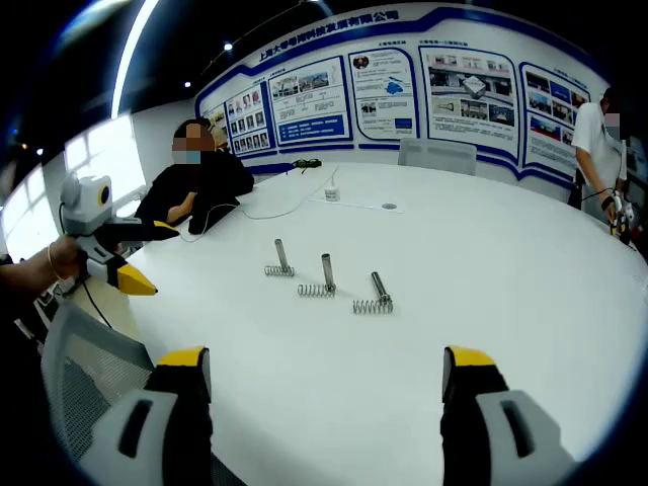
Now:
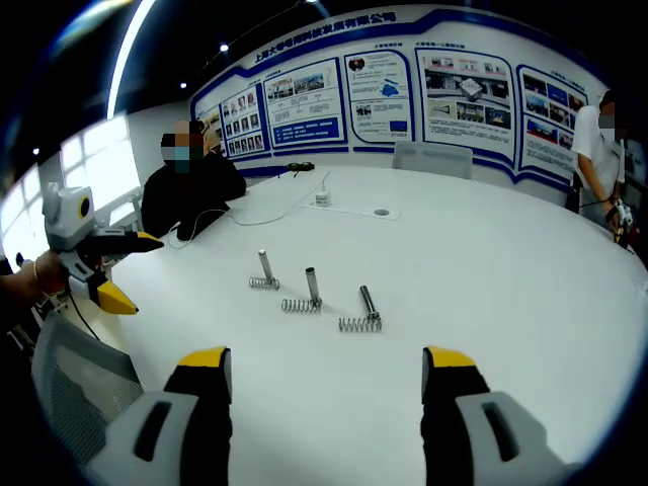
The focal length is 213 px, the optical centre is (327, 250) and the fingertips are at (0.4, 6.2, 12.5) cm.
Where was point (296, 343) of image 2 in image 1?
[312, 325]
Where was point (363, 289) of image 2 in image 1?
[374, 275]
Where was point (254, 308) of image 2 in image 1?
[269, 294]
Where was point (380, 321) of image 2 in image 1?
[391, 303]
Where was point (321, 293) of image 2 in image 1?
[334, 278]
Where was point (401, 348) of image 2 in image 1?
[412, 329]
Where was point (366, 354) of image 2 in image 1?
[379, 334]
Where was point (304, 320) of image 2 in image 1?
[318, 304]
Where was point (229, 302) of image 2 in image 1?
[244, 288]
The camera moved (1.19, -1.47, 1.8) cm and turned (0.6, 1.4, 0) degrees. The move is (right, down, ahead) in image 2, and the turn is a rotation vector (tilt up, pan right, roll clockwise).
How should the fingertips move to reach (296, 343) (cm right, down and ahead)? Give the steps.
Match in image 1: (312, 325)
Lens distortion: too large to triangulate
Estimated depth ≈ 23.3 cm
Right of the camera ≈ -3.7 cm
Down from the camera ≈ 11.0 cm
Offset = (right, down, depth) - fingertips = (-3.7, 11.0, 23.3) - (0.4, 6.2, 12.5) = (-4.1, 4.8, 10.8) cm
Between the fingers? no
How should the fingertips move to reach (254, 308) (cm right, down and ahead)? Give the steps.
Match in image 1: (269, 294)
Lens distortion: too large to triangulate
Estimated depth ≈ 28.8 cm
Right of the camera ≈ -10.6 cm
Down from the camera ≈ 8.4 cm
Offset = (right, down, depth) - fingertips = (-10.6, 8.4, 28.8) - (0.4, 6.2, 12.5) = (-11.0, 2.2, 16.3) cm
Between the fingers? no
